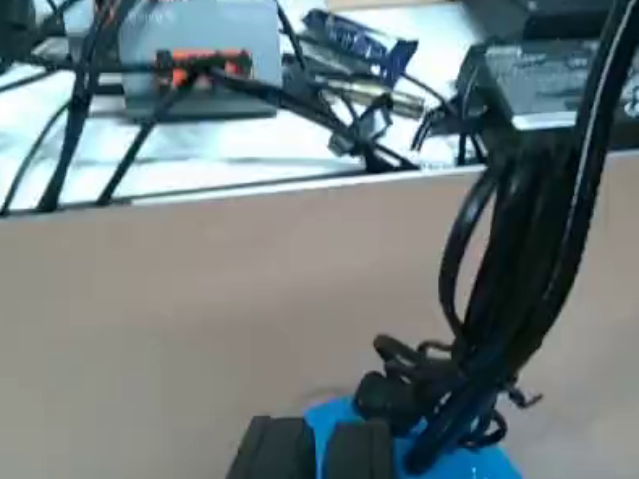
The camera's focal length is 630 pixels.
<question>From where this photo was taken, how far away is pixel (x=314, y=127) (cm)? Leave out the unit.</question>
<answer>40.6</answer>
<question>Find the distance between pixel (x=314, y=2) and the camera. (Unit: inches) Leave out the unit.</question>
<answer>18.8</answer>
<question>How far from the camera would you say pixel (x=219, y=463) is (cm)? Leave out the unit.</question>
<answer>27.2</answer>
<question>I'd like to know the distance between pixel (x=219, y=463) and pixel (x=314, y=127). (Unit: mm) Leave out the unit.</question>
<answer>220</answer>
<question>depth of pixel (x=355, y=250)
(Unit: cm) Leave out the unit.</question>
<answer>34.5</answer>
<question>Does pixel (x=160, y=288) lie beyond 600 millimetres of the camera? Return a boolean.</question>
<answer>False</answer>
